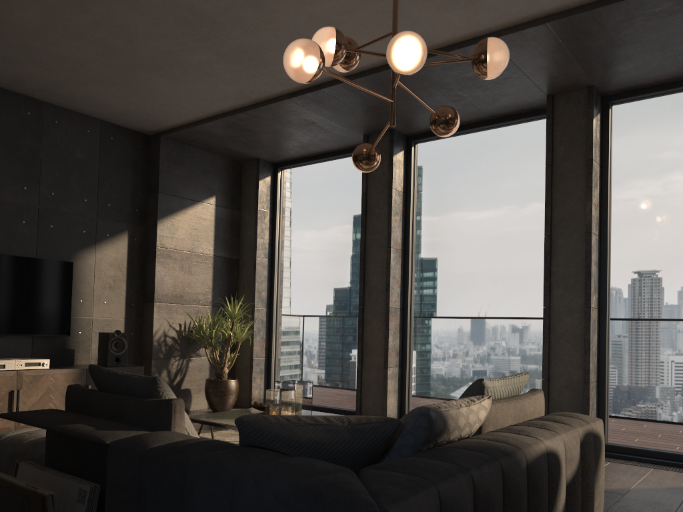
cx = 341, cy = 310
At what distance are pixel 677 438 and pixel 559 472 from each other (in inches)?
117

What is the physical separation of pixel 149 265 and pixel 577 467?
5.15m

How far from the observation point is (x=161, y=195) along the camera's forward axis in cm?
638

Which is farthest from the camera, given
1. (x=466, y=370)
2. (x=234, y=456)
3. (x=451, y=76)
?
(x=466, y=370)

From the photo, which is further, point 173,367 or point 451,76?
point 173,367

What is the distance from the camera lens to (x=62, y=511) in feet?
7.38

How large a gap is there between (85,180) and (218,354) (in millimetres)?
2257

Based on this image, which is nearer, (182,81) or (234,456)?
(234,456)

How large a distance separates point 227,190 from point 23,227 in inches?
94.9

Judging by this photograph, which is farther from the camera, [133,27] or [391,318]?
[391,318]

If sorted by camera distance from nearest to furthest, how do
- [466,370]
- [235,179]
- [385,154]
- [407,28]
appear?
[407,28]
[466,370]
[385,154]
[235,179]

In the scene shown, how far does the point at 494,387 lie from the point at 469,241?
3.31 meters

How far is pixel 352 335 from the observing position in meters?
6.51

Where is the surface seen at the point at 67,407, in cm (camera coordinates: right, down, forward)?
(-121, 43, 259)

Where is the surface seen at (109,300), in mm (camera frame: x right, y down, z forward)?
(-2408, -100, 6120)

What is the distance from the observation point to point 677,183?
15.2ft

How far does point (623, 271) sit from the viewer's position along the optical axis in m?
4.85

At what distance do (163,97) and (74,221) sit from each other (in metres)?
1.52

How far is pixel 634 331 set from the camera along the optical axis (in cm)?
478

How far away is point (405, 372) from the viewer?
19.8 ft

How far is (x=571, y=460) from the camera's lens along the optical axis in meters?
2.37

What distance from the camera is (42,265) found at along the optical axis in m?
5.49

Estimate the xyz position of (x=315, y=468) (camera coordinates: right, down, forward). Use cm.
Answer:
(-7, 43, 159)
